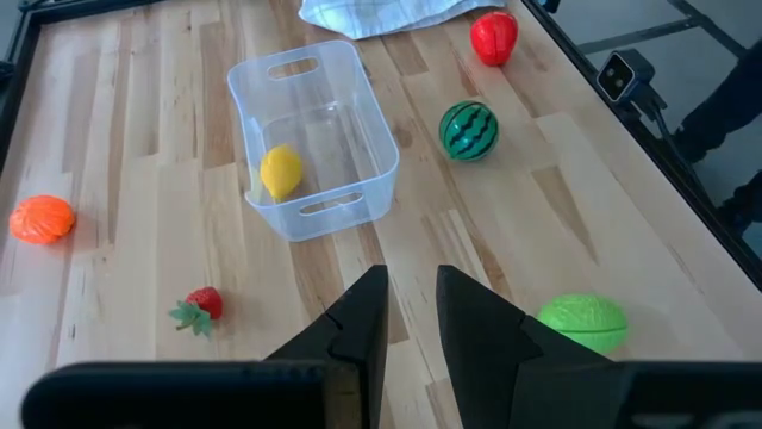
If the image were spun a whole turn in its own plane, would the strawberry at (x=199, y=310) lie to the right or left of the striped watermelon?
left
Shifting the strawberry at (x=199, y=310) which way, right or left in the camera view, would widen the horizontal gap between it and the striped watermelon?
left
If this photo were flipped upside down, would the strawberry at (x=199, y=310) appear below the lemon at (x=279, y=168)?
no
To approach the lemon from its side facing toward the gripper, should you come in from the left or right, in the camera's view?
right
